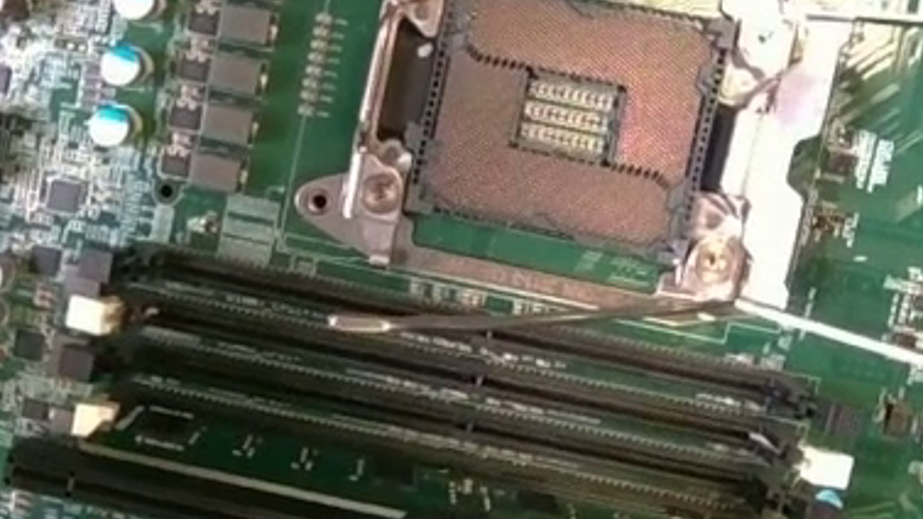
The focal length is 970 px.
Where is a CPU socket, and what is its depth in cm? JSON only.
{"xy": [627, 108], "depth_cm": 20.2}
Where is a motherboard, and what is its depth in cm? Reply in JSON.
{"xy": [703, 72], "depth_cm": 20.0}
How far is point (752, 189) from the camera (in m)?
0.195
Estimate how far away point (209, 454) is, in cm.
18.6
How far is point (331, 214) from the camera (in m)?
0.205
